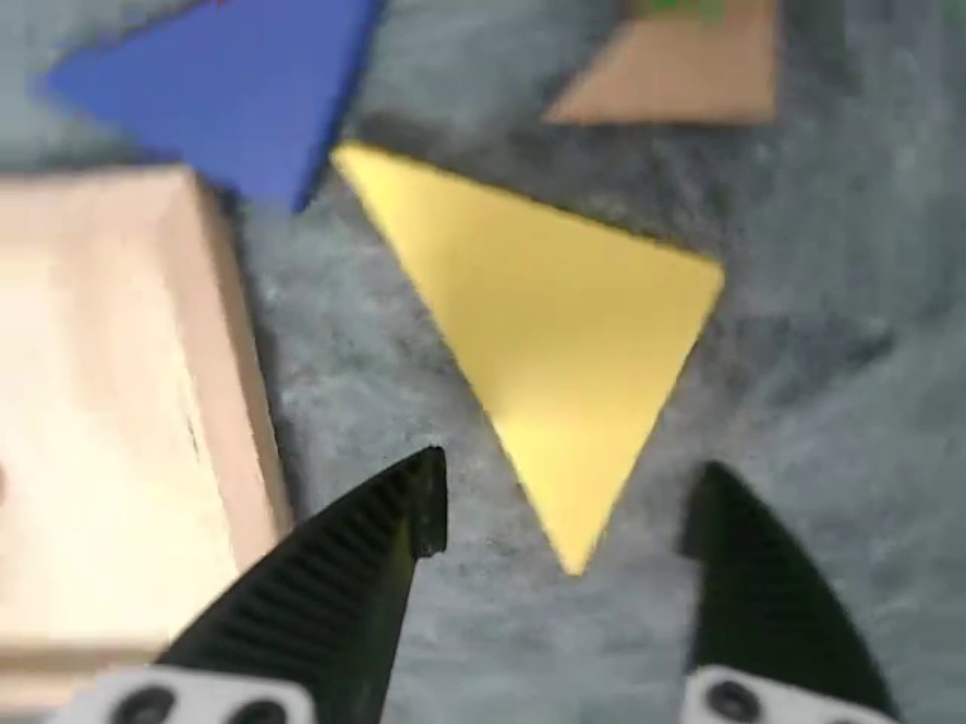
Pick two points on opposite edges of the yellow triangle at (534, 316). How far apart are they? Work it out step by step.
True size ≈ 4.2 cm
Endpoints: (458, 360), (663, 244)
Size in pixels = √((663 - 458)² + (360 - 244)²) = 236 px
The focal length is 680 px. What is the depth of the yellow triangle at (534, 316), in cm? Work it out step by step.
Depth = focal length · true size / size in pixels = 680 · 4.2 / 236 = 12.1 cm
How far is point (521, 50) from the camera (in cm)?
11.4
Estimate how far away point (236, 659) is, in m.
0.077
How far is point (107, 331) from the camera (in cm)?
13.3
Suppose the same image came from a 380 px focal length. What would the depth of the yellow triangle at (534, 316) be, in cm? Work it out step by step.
Depth = focal length · true size / size in pixels = 380 · 4.2 / 236 = 6.8 cm
